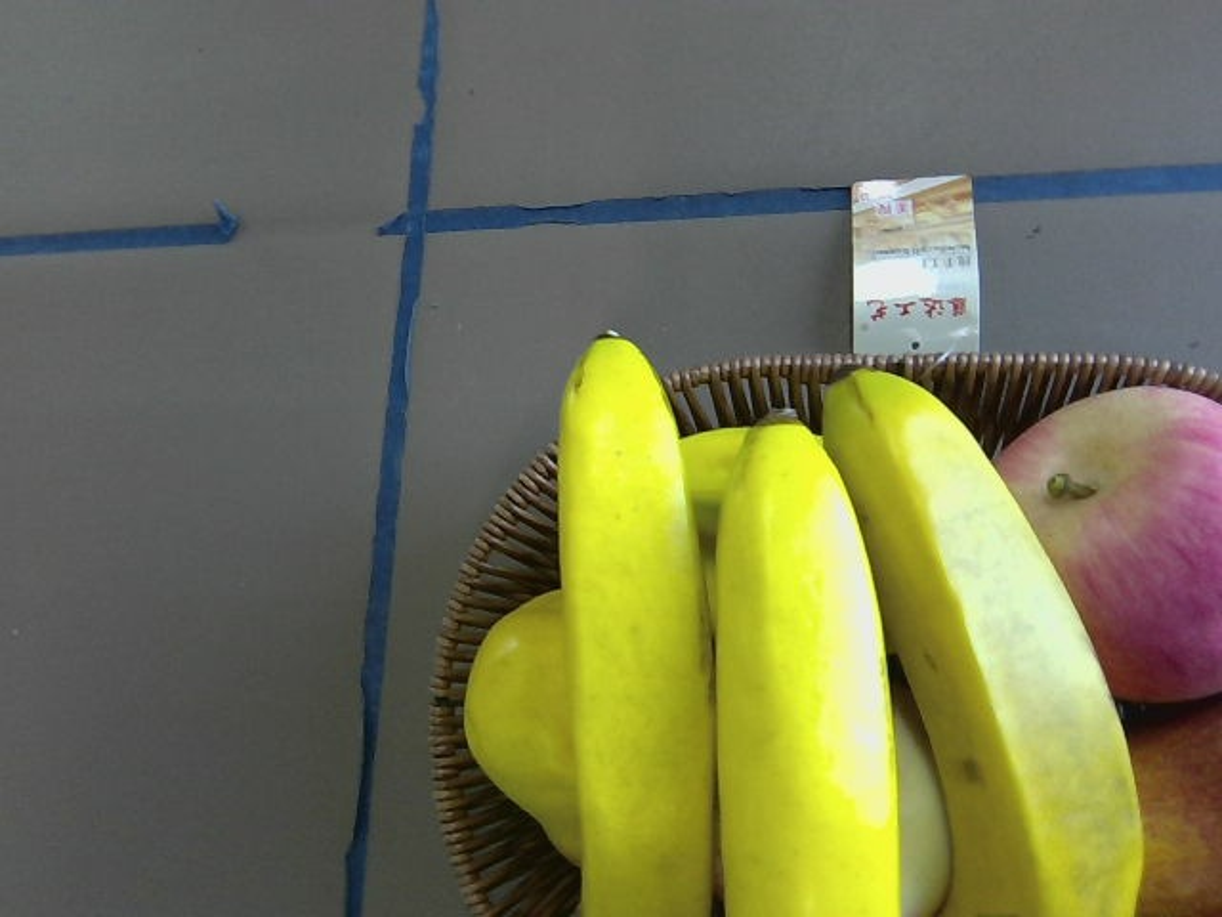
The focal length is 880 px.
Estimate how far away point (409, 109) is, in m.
0.387
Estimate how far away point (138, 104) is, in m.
0.423
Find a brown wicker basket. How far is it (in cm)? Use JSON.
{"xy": [510, 874], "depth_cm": 29.4}
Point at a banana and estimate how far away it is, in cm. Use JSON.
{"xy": [982, 621], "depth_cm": 20.8}
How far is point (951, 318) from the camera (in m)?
0.310
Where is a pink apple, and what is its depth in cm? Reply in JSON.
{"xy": [1114, 478], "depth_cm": 22.7}
